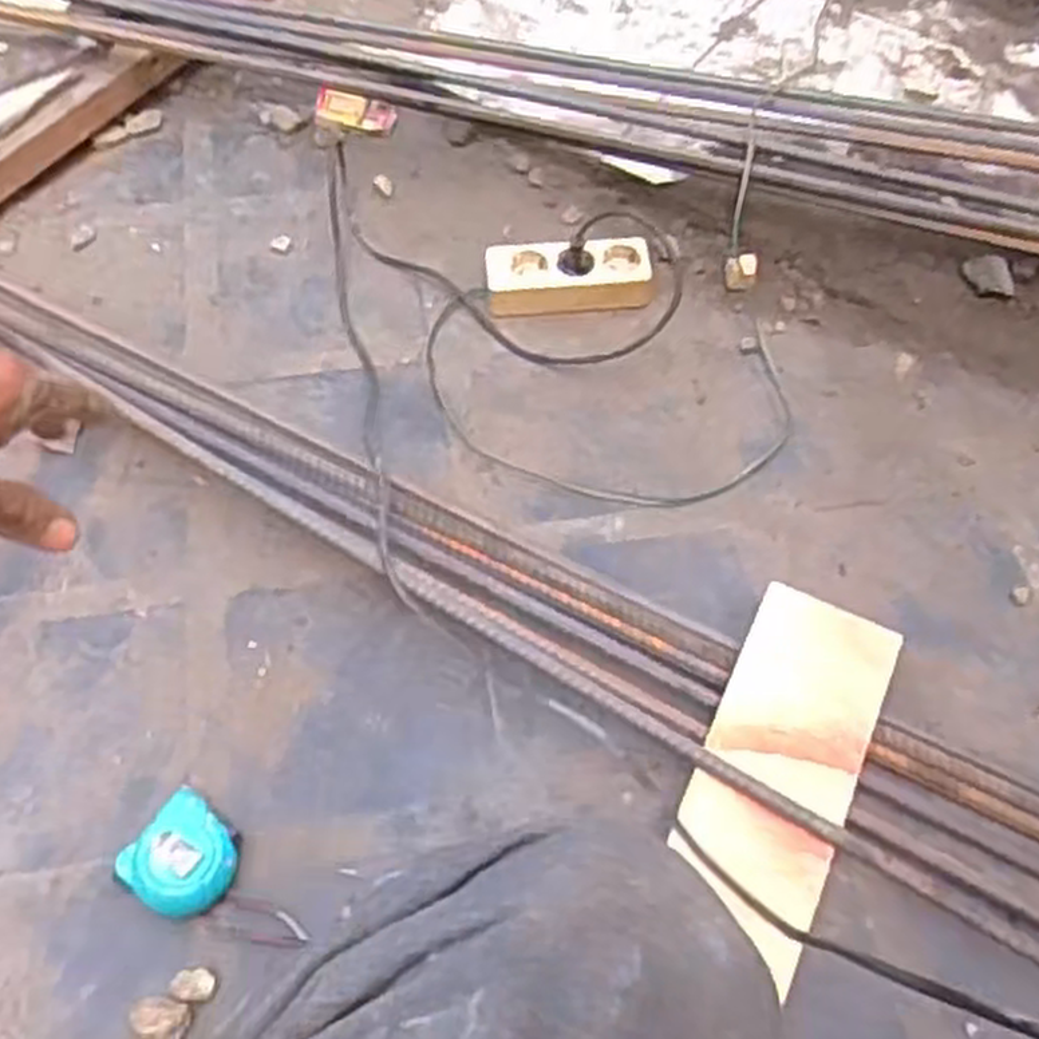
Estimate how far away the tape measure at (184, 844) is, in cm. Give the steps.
Endpoints: (222, 817), (143, 904)
Real size ≈ 8.0 cm
Size in pixels = √((222 - 143)² + (904 - 817)²) = 118 px
Focal length ≈ 1070 px
Distance = focal length × real size / size in pixels = 1070 × 8.0 / 118 = 72.5 cm
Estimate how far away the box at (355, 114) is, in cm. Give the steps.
Endpoints: (315, 104), (395, 123)
Real size ≈ 9.0 cm
Size in pixels = √((395 - 315)² + (123 - 104)²) = 82 px
Distance = focal length × real size / size in pixels = 1070 × 9.0 / 82 = 117.4 cm
